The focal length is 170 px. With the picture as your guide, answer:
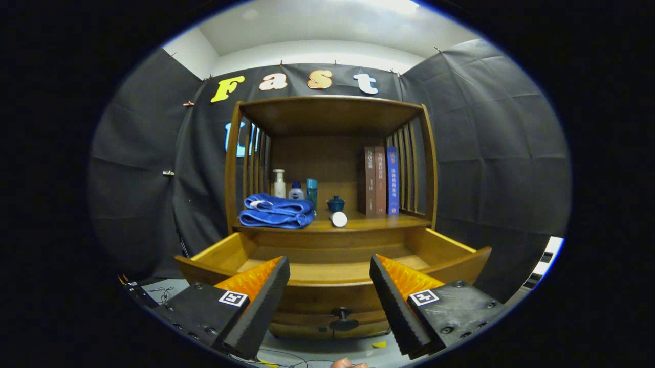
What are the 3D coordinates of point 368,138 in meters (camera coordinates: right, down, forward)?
(0.169, -0.274, 0.716)

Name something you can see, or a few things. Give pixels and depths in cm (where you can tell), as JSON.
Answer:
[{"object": "slatted shelf roof", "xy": [327, 115], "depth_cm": 47.5}, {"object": "small blue lidded pot", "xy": [335, 203], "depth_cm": 59.9}, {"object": "dark knob", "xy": [343, 319]}, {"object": "small blue-capped bottle", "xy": [295, 191], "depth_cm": 60.1}, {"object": "countertop", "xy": [378, 224], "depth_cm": 42.0}, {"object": "folded blue towel", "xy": [276, 210], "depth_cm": 39.0}]

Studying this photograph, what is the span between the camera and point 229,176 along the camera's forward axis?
14.14 inches

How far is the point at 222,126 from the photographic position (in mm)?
945

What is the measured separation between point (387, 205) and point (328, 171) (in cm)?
29.7

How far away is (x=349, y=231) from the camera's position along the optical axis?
1.231 feet

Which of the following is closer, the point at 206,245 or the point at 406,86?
the point at 206,245

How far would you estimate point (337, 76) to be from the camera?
108.2 cm

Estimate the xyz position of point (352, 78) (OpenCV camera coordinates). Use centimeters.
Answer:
(17.4, -108.5, 109.6)

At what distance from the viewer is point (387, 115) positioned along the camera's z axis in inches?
18.10

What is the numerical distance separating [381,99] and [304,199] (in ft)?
1.498

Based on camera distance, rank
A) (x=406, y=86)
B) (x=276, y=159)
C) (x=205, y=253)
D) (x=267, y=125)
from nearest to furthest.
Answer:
(x=205, y=253) < (x=267, y=125) < (x=276, y=159) < (x=406, y=86)

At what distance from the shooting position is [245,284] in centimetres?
8.2

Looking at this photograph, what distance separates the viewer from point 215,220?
971mm

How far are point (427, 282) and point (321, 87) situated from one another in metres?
1.394

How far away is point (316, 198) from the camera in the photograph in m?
0.592

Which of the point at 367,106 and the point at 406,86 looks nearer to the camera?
the point at 367,106

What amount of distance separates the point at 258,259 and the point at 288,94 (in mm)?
1222
